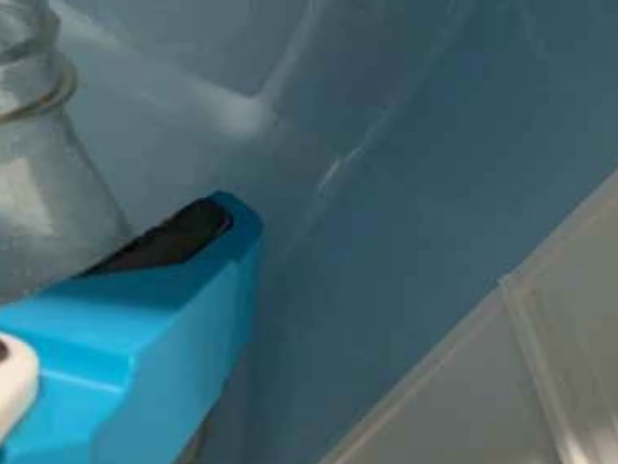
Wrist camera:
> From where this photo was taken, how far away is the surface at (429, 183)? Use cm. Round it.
23
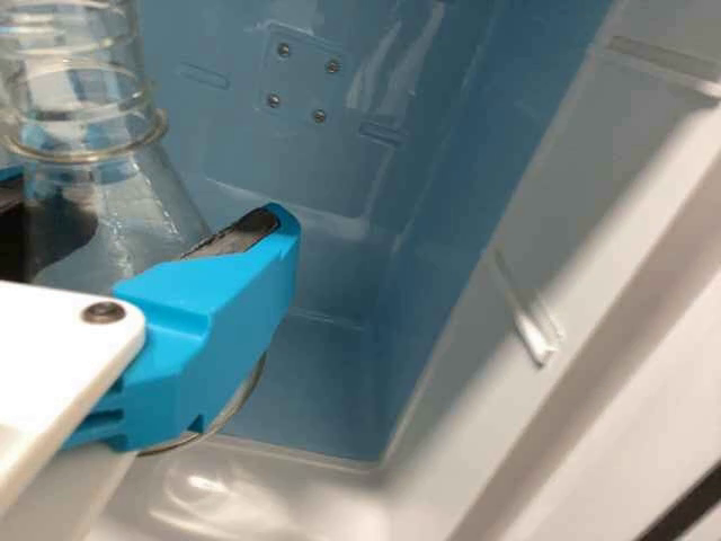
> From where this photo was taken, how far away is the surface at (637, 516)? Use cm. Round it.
14
